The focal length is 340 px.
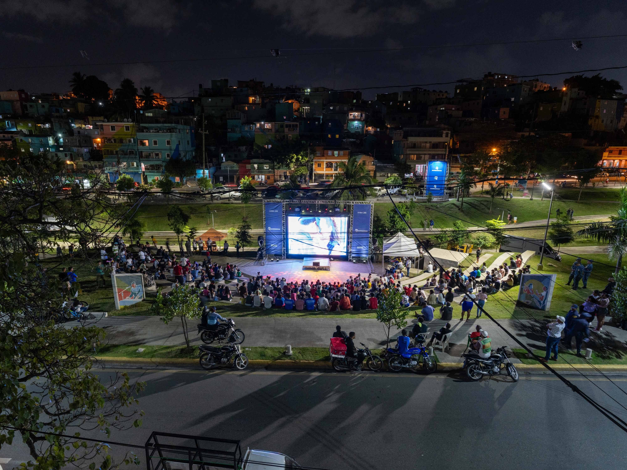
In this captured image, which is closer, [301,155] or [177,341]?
[177,341]

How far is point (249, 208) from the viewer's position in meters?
36.2

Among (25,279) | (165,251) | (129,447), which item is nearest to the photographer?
(25,279)

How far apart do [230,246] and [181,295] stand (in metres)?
17.8

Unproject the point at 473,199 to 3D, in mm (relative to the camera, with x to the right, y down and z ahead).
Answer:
(18165, -4063, 38823)

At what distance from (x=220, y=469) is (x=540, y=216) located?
3775 centimetres

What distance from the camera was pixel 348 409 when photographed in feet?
28.3

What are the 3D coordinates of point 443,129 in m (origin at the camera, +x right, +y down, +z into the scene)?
(18.15, -14.74, 47.70)

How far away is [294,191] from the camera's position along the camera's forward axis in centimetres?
3892

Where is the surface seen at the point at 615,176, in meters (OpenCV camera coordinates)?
(40.68, -7.85, 46.74)

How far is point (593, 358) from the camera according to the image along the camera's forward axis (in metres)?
11.0

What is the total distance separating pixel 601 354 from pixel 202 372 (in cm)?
1272

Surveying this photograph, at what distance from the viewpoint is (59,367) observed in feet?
12.8

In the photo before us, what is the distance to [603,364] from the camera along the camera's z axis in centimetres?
1066

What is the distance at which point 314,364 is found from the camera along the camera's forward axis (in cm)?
1055

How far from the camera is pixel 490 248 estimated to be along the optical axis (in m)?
24.2

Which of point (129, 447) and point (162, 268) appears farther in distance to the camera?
point (162, 268)

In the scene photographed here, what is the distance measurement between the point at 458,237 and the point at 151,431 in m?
22.8

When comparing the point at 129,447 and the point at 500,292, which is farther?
the point at 500,292

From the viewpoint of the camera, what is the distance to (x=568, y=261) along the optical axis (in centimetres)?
2251

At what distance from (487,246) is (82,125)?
5991cm

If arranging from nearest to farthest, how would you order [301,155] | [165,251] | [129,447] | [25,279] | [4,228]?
[4,228] < [25,279] < [129,447] < [165,251] < [301,155]

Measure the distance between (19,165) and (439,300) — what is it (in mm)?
15484
